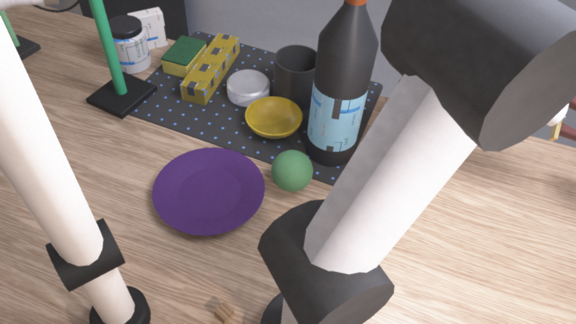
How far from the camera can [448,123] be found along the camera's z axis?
30.8cm

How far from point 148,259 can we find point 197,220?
92 mm

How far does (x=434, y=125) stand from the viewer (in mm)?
311

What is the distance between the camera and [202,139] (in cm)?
83.0

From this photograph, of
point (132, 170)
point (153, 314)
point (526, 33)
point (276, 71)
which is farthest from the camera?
point (276, 71)

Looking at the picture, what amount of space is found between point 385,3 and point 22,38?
204.2cm

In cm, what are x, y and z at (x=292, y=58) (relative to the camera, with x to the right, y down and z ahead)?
(1.0, -20.7, 90.2)

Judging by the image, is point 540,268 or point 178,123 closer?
point 540,268

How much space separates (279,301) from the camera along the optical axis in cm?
59.5

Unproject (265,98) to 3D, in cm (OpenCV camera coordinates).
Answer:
(-4.4, -12.2, 87.0)

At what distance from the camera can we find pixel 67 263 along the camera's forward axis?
1.441 feet

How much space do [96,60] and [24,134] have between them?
767 mm

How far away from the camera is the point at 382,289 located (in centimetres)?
41.3

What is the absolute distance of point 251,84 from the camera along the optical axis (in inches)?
34.94

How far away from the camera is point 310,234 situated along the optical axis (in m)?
0.415

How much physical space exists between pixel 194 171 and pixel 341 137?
258mm

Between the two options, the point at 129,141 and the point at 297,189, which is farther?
the point at 129,141
